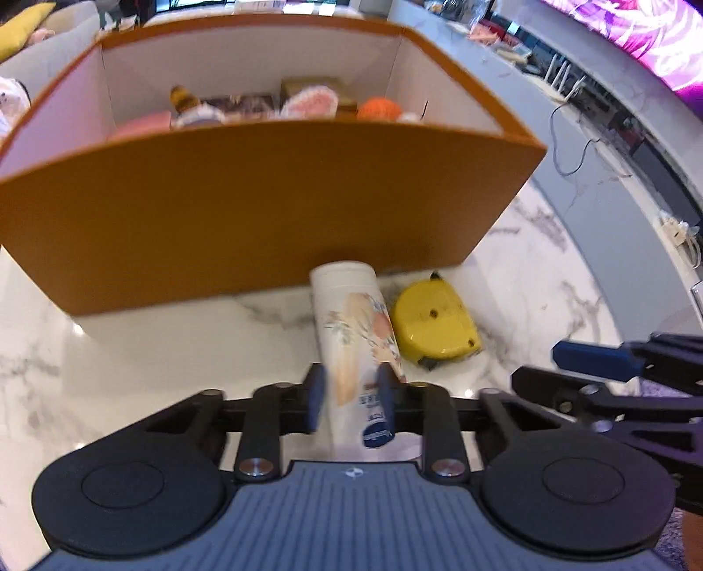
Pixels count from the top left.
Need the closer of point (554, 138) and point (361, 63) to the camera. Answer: point (361, 63)
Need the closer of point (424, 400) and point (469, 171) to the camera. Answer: point (424, 400)
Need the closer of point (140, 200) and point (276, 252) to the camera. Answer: point (140, 200)
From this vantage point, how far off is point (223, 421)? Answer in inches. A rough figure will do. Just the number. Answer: 3
